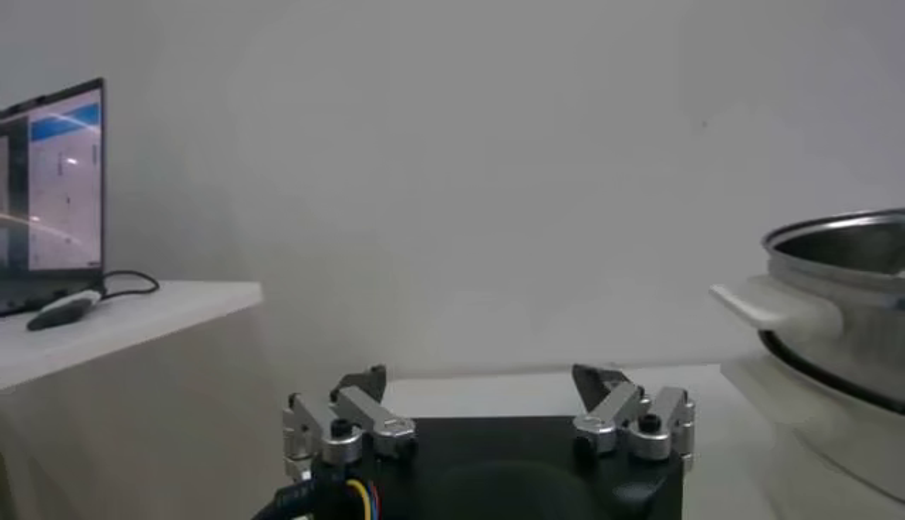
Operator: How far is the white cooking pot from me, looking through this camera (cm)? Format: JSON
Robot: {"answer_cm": 26.9}
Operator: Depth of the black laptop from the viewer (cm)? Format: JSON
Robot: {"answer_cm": 61.6}
